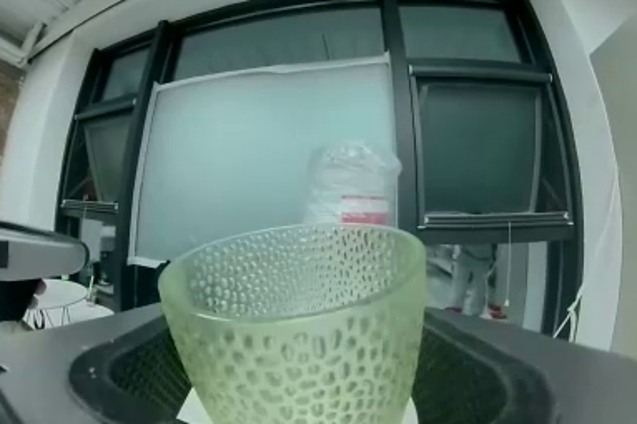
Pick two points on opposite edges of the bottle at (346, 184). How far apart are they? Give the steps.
Real span ≈ 23.6 cm
Opposite edges: (310, 181), (396, 189)
Apparent span = √((396 − 310)² + (189 − 181)²) = 86 px
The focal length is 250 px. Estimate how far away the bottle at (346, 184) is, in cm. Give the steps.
Depth = focal length × real span ÷ apparent span = 250 × 23.6 ÷ 86 = 68.6 cm
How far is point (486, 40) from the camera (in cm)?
126.7
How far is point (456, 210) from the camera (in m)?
1.20
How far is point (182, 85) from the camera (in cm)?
162.0
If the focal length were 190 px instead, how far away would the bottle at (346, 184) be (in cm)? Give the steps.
Depth = focal length × real span ÷ apparent span = 190 × 23.6 ÷ 86 = 52.1 cm
